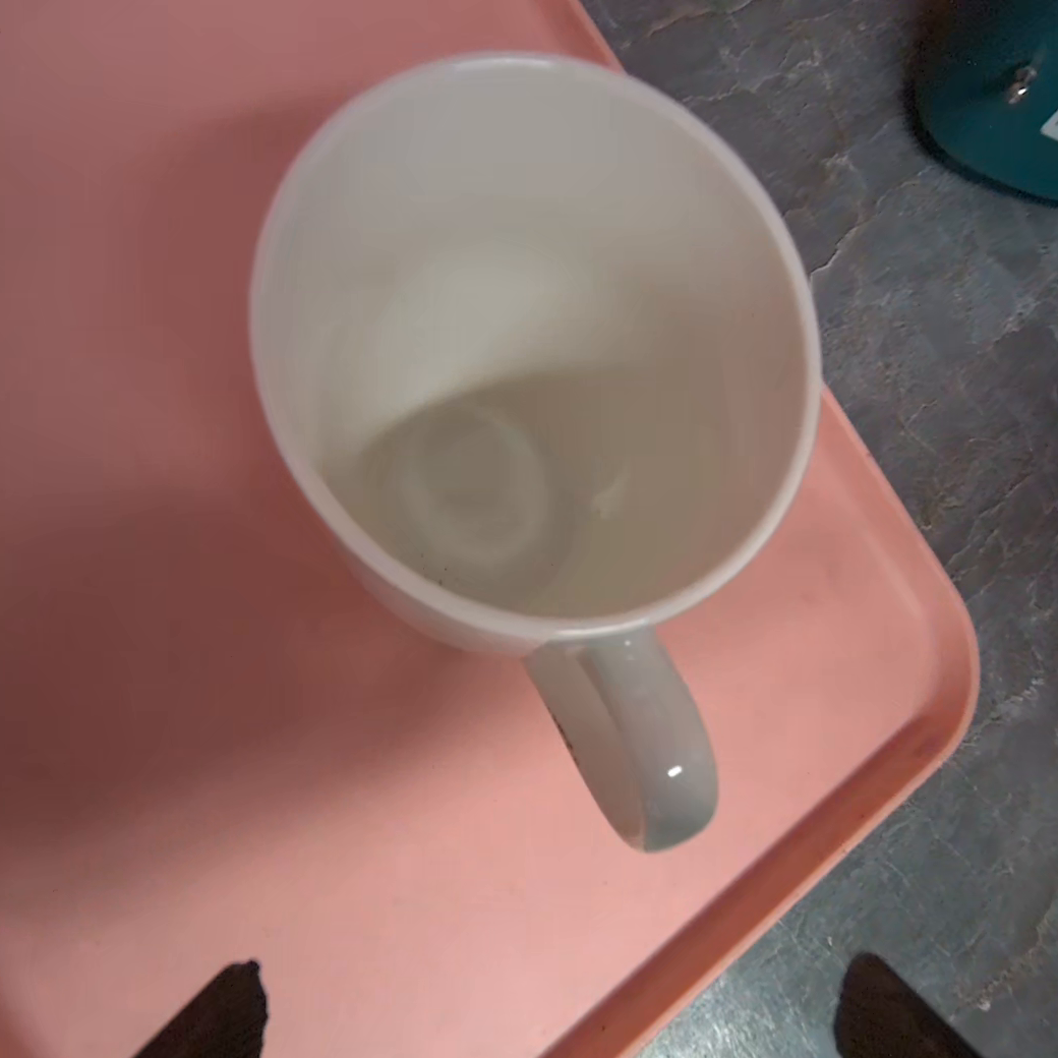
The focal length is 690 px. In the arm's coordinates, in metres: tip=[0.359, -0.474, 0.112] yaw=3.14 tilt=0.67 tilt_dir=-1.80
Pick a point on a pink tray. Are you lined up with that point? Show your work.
Pink tray: pixel (127, 756)
Spot straight below the gripper: (483, 876)
Error right in the image ≈ -0.089 m
Error up in the image ≈ 0.031 m
Image right, in the arm's axes = (cos(yaw), sin(yaw)) = (cos(3.14), sin(3.14)) = (-1.000, 0.002)
Image up, in the arm's axes = (-sin(yaw), cos(yaw)) = (-0.002, -1.000)
Move = error right × image right + error up × image up = -0.089 × (-1.000, 0.002) + 0.031 × (-0.002, -1.000) = (0.089, -0.031) m
Target = tip + move = (0.359, -0.474) + (0.089, -0.031) = (0.448, -0.505) m
Distance to move = √(0.089² + (-0.031)²) = 0.094 m
Lined up (within 0.02 m)? 0.094 ≥ 0.02, so no
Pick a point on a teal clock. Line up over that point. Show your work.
Teal clock: pixel (1057, 91)
Spot straight below the gripper: (483, 876)
Error right in the image ≈ 0.169 m
Error up in the image ≈ 0.214 m
Image right, in the arm's axes = (cos(yaw), sin(yaw)) = (cos(3.14), sin(3.14)) = (-1.000, 0.002)
Image up, in the arm's axes = (-sin(yaw), cos(yaw)) = (-0.002, -1.000)
Move = error right × image right + error up × image up = 0.169 × (-1.000, 0.002) + 0.214 × (-0.002, -1.000) = (-0.169, -0.214) m
Target = tip + move = (0.359, -0.474) + (-0.169, -0.214) = (0.190, -0.688) m
Distance to move = √((-0.169)² + (-0.214)²) = 0.273 m
Lined up before the move (within 0.02 m)? 0.273 ≥ 0.02, so no
